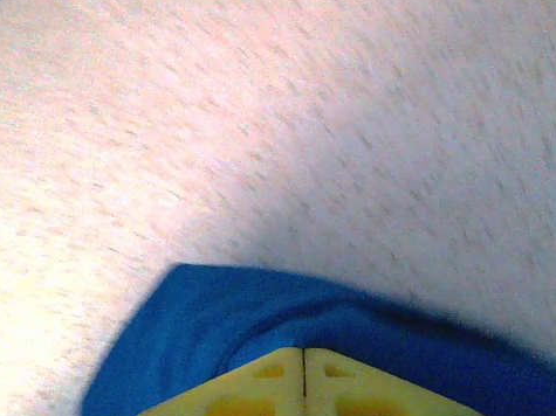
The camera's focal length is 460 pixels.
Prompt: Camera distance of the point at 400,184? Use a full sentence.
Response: The camera sees the point at 400,184 at a depth of 8.7 inches.

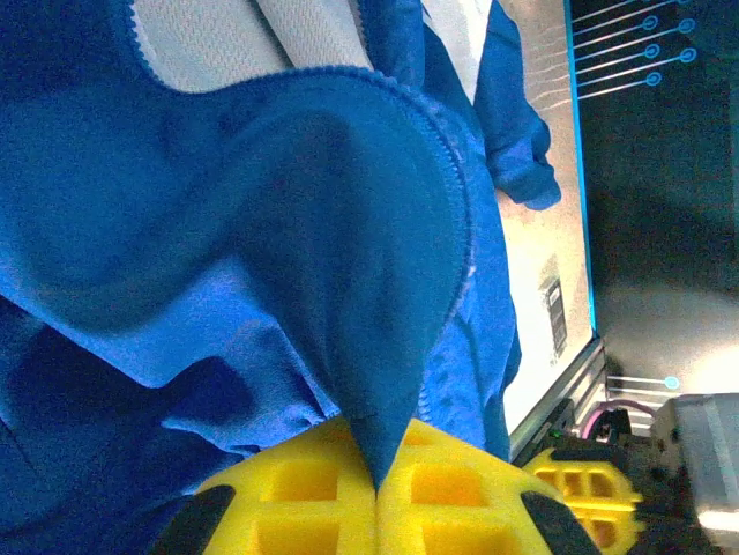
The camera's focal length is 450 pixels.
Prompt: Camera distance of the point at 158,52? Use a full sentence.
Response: The camera sees the point at 158,52 at a depth of 6.0 inches.

